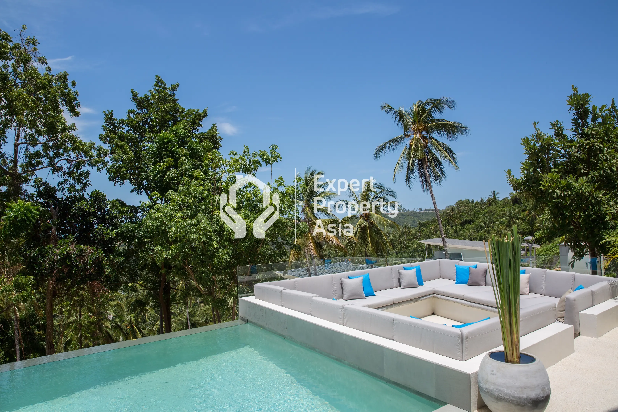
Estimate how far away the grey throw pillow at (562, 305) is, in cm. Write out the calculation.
Edge pixels: (570, 288), (560, 322)
Real size ≈ 39.6 cm
Size in the image = √((570 − 560)² + (322 − 288)²) = 35 px
Focal length ≈ 360 px
Depth = focal length × real size ÷ size in the image = 360 × 39.6 ÷ 35 = 407.3 cm
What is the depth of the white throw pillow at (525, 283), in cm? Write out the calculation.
Edge pixels: (525, 274), (523, 294)
Real size ≈ 29.5 cm
Size in the image = √((525 − 523)² + (294 − 274)²) = 20 px
Depth = focal length × real size ÷ size in the image = 360 × 29.5 ÷ 20 = 531.0 cm
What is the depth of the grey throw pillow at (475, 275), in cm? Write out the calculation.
Edge pixels: (467, 285), (486, 267)
Real size ≈ 41.6 cm
Size in the image = √((486 − 467)² + (285 − 267)²) = 26 px
Depth = focal length × real size ÷ size in the image = 360 × 41.6 ÷ 26 = 576.0 cm
